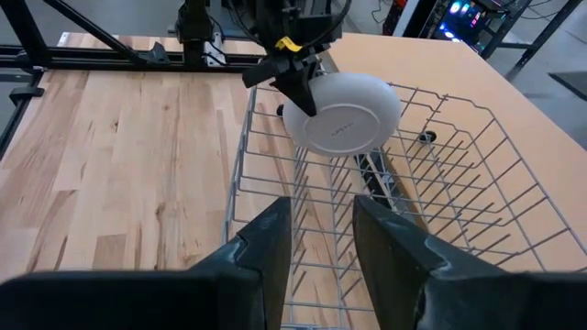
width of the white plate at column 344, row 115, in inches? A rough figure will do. 7 in.
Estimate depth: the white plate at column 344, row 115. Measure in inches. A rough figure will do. 18 in.
